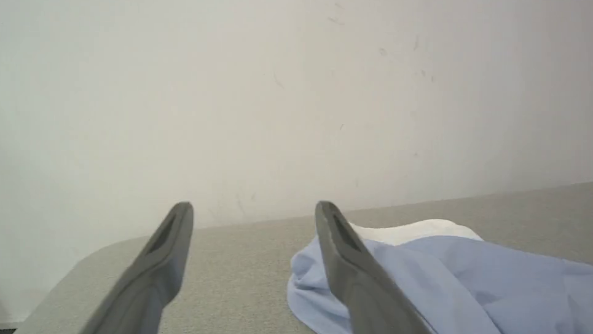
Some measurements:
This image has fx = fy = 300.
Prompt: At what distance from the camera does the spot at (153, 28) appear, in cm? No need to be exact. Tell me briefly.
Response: The spot at (153, 28) is at a depth of 54 cm.

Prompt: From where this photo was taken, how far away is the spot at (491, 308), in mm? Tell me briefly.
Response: The camera sees the spot at (491, 308) at a depth of 283 mm.

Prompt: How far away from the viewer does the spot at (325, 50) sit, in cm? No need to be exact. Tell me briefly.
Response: Along the camera's viewing axis, the spot at (325, 50) is 58 cm out.

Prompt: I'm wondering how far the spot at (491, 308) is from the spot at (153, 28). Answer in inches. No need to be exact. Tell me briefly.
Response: The distance separating the spot at (153, 28) and the spot at (491, 308) is roughly 25 in.

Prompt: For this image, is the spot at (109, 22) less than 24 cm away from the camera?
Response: no

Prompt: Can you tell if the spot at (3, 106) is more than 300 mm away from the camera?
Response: yes

